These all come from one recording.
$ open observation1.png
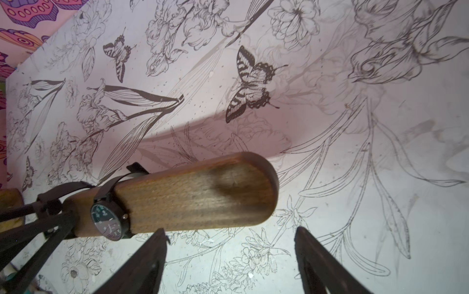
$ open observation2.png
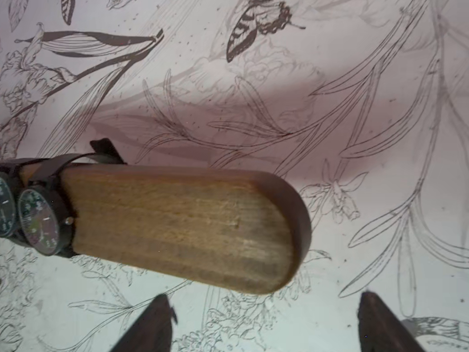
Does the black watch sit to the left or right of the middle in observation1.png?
Left
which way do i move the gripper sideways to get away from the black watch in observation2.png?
Right
